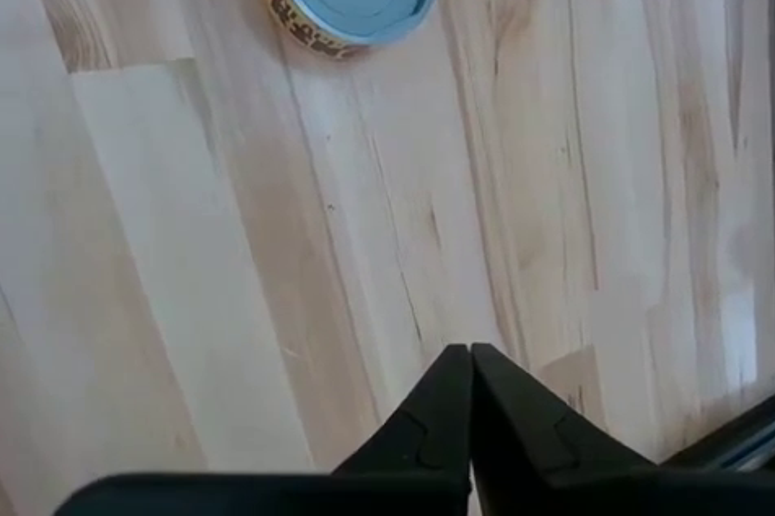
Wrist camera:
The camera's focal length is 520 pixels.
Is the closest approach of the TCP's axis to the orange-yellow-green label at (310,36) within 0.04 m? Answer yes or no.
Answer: no
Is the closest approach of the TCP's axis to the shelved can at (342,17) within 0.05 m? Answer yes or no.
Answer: no
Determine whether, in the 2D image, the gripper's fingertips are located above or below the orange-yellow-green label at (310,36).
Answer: The gripper's fingertips appear below the orange-yellow-green label at (310,36) in the 2D image.
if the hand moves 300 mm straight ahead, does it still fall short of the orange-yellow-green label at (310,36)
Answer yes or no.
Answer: no
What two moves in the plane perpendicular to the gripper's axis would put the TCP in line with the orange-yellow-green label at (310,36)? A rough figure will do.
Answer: Move 5 cm left and 7 cm up.
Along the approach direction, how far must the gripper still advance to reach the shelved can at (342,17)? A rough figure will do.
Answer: 13 cm or so.
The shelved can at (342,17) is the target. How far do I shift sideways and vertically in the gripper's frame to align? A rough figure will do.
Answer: It's 4 cm left and 8 cm up.
